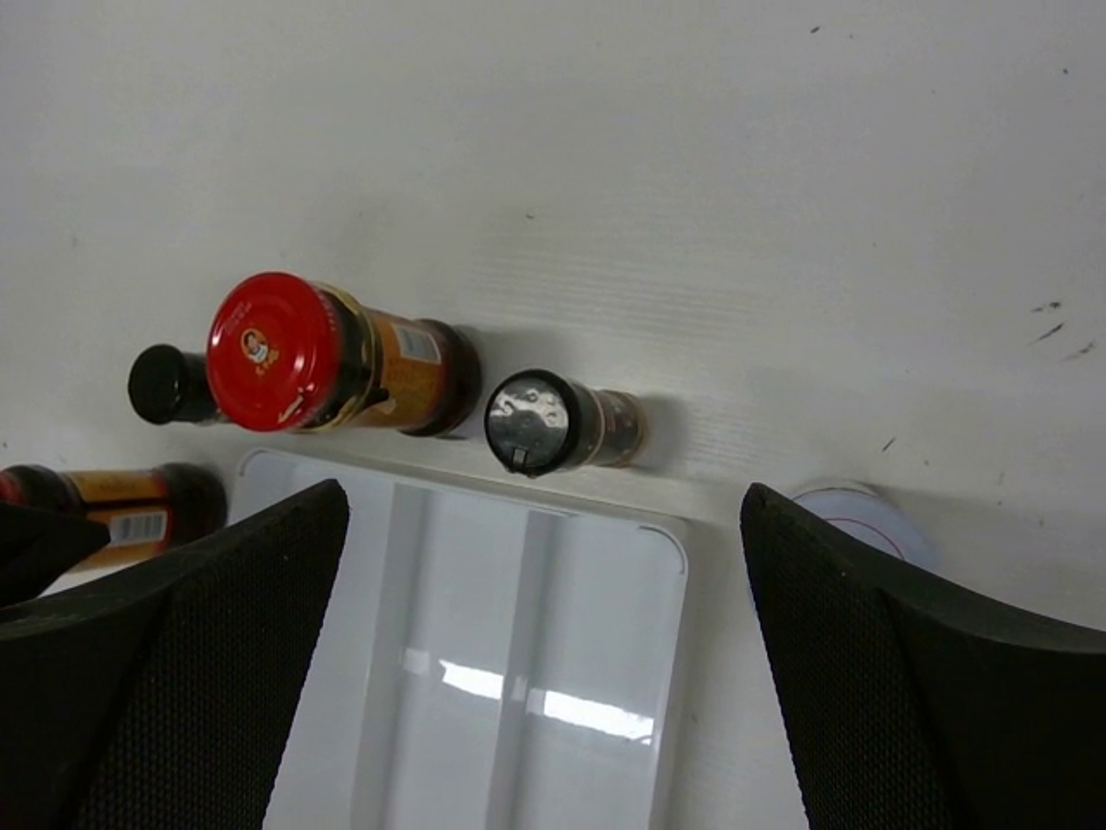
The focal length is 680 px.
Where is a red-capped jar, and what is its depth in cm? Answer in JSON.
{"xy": [301, 358], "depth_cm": 26.4}
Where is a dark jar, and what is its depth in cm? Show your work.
Position in the image: (159, 509)
Edge pixels: (113, 471), (114, 561)
Size in pixels = √((114 − 113)² + (561 − 471)²) = 90 px
Physical size ≈ 5.3 cm
Depth = focal length × physical size / size in pixels = 680 × 5.3 / 90 = 40.0 cm
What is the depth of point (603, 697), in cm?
34.5
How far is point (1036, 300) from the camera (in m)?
0.290
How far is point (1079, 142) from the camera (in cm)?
28.7
